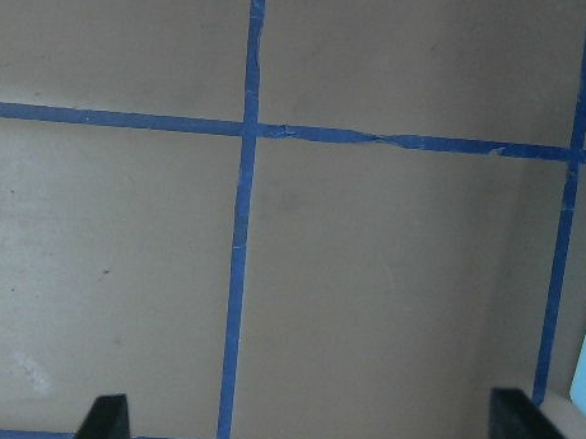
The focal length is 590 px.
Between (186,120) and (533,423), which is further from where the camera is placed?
(186,120)

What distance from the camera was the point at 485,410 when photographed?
470 mm

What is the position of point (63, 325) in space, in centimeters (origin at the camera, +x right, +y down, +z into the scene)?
(-16.7, 7.7, 42.5)

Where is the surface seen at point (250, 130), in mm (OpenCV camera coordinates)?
(-30, -63, 413)

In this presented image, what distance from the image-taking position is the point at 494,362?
0.46 m

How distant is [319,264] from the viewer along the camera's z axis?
43.5 cm

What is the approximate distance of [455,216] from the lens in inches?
17.28

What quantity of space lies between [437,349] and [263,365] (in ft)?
0.43

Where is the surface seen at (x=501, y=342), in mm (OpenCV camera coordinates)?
(157, 93, 461)

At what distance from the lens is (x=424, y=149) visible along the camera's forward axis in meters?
0.43

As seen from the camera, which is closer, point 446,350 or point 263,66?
point 263,66

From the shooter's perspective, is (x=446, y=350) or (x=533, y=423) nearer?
(x=533, y=423)

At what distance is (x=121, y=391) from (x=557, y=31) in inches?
16.03

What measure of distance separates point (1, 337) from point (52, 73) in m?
0.19

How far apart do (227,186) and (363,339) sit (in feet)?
0.50

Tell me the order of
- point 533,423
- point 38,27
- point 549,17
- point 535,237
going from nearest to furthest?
point 533,423
point 38,27
point 549,17
point 535,237

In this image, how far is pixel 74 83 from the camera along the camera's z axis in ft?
1.30

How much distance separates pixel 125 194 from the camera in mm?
412

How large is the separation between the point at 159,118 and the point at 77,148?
0.201 ft

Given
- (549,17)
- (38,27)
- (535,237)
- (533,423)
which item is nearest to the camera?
(533,423)

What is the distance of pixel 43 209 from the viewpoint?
1.341 feet

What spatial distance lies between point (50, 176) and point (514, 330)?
0.36 metres

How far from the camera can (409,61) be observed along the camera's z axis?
0.41 m
